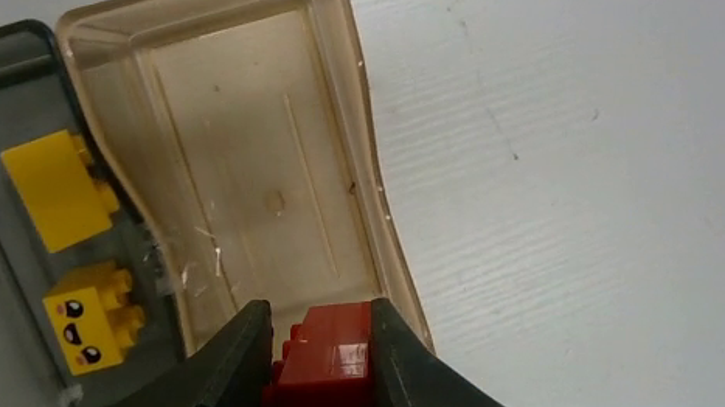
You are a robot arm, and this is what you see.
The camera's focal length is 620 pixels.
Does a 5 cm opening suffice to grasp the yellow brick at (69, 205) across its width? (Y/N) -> Y
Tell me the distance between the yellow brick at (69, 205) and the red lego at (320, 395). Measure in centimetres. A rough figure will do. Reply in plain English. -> They're about 11 cm apart.
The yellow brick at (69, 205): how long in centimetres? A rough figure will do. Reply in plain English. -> My estimate is 3 cm.
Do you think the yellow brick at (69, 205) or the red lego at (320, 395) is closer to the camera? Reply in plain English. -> The nearer one is the red lego.
